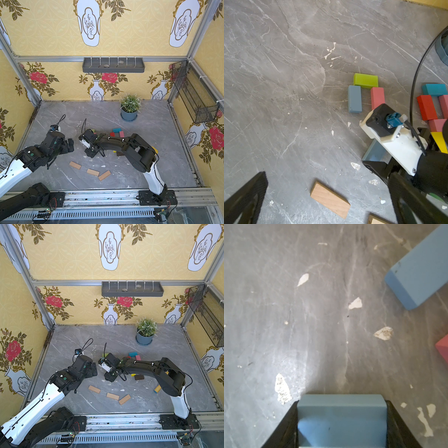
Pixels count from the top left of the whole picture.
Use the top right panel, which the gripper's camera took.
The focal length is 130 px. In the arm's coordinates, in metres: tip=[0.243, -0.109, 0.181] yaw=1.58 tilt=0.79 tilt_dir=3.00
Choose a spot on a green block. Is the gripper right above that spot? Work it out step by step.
Green block: at (366, 80)
Where the gripper would land: (313, 161)
Error right in the picture ≈ 0.127 m
Error up in the picture ≈ 0.176 m
Picture right, in the arm's axes = (cos(yaw), sin(yaw)) = (cos(1.58), sin(1.58)) = (-0.009, 1.000)
Picture up, in the arm's axes = (-sin(yaw), cos(yaw)) = (-1.000, -0.009)
Move = error right * picture right + error up * picture up = 0.127 * (-0.009, 1.000) + 0.176 * (-1.000, -0.009) = (-0.177, 0.125) m
Goal = tip + move = (0.243, -0.109) + (-0.177, 0.125) = (0.066, 0.016) m
Distance to move = sqrt((-0.177)^2 + 0.125^2) = 0.217 m
Lined up (within 0.02 m)? 0.217 >= 0.02, so no
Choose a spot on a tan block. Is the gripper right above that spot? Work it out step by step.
Tan block: at (330, 199)
Where the gripper would land: (313, 161)
Error right in the picture ≈ 0.031 m
Error up in the picture ≈ -0.062 m
Picture right, in the arm's axes = (cos(yaw), sin(yaw)) = (cos(1.58), sin(1.58)) = (-0.009, 1.000)
Picture up, in the arm's axes = (-sin(yaw), cos(yaw)) = (-1.000, -0.009)
Move = error right * picture right + error up * picture up = 0.031 * (-0.009, 1.000) + (-0.062) * (-1.000, -0.009) = (0.062, 0.032) m
Goal = tip + move = (0.243, -0.109) + (0.062, 0.032) = (0.305, -0.077) m
Distance to move = sqrt(0.062^2 + 0.032^2) = 0.070 m
Lined up (within 0.02 m)? 0.070 >= 0.02, so no
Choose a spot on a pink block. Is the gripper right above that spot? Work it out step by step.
Pink block: at (377, 96)
Where the gripper would land: (313, 161)
Error right in the picture ≈ 0.152 m
Error up in the picture ≈ 0.137 m
Picture right, in the arm's axes = (cos(yaw), sin(yaw)) = (cos(1.58), sin(1.58)) = (-0.009, 1.000)
Picture up, in the arm's axes = (-sin(yaw), cos(yaw)) = (-1.000, -0.009)
Move = error right * picture right + error up * picture up = 0.152 * (-0.009, 1.000) + 0.137 * (-1.000, -0.009) = (-0.138, 0.151) m
Goal = tip + move = (0.243, -0.109) + (-0.138, 0.151) = (0.105, 0.042) m
Distance to move = sqrt((-0.138)^2 + 0.151^2) = 0.205 m
Lined up (within 0.02 m)? 0.205 >= 0.02, so no
